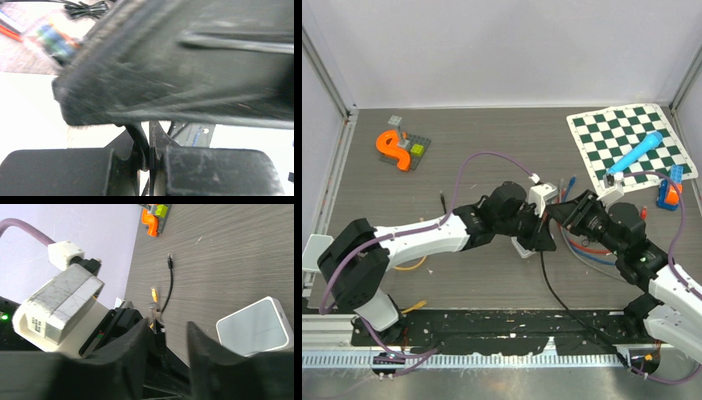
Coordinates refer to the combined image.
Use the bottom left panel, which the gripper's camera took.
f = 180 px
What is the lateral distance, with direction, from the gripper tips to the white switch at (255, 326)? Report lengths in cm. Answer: My estimate is 12.3 centimeters right.
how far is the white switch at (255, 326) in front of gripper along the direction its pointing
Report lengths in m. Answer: Looks like 0.054 meters.
